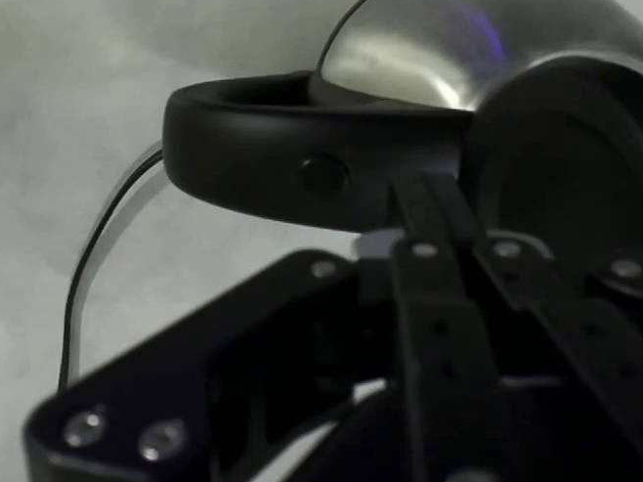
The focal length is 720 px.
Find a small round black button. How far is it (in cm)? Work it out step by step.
Position in the image: (322, 175)
Edge pixels: (299, 175), (347, 175)
Apparent span = 347 − 299 = 48 px
True span ≈ 1.5 cm
Distance = focal length × true span / apparent span = 720 × 1.5 / 48 = 22.5 cm
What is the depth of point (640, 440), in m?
0.076
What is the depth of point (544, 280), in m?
0.117
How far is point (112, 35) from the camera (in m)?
0.441
